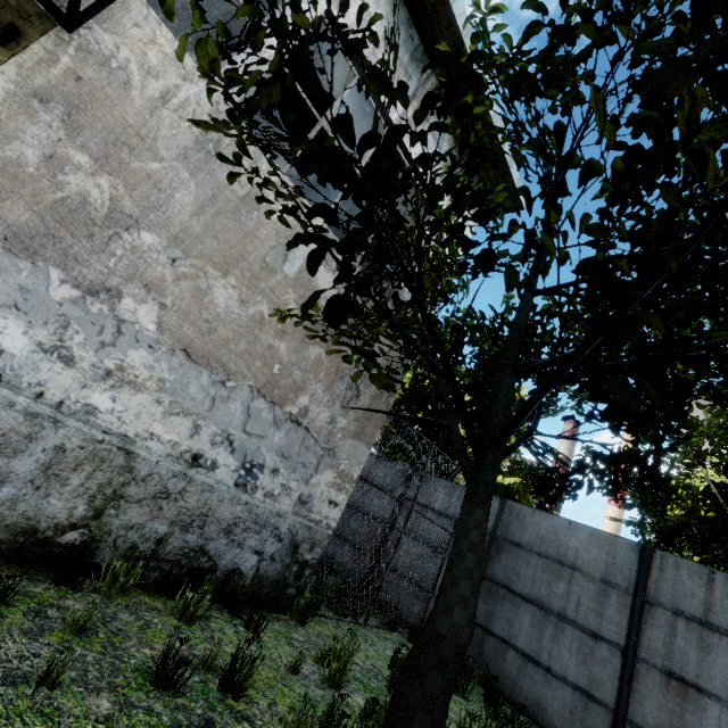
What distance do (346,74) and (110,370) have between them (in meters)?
8.30

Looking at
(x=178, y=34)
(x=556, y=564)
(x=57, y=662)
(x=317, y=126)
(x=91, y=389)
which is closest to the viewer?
(x=57, y=662)

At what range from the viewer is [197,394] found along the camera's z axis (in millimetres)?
4535

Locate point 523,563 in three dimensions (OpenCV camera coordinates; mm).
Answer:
(3571, 4460, 8133)

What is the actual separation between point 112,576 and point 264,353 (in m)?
2.96

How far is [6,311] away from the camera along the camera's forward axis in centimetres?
331

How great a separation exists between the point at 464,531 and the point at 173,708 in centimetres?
257

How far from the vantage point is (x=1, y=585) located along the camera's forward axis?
3084mm

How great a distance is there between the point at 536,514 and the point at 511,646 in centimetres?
270

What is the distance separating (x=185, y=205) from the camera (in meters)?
4.30

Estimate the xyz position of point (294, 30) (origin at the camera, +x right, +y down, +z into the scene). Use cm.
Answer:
(-45, -215, 234)

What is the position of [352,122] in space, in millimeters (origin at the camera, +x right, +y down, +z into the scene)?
(-72, -1450, 2184)

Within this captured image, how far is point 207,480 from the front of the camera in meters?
4.69

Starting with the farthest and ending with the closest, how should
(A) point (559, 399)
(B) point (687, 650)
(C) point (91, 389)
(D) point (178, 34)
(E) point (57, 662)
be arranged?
(D) point (178, 34) → (B) point (687, 650) → (A) point (559, 399) → (C) point (91, 389) → (E) point (57, 662)

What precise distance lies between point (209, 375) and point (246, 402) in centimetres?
63

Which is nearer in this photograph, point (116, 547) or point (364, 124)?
point (116, 547)

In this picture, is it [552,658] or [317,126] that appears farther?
[552,658]

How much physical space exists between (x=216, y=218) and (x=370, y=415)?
13.2 ft

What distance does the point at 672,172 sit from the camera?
344 centimetres

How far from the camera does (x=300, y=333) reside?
554cm

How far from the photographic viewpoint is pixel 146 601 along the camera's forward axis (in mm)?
4008

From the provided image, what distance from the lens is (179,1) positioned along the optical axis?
8648mm

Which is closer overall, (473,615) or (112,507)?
(473,615)
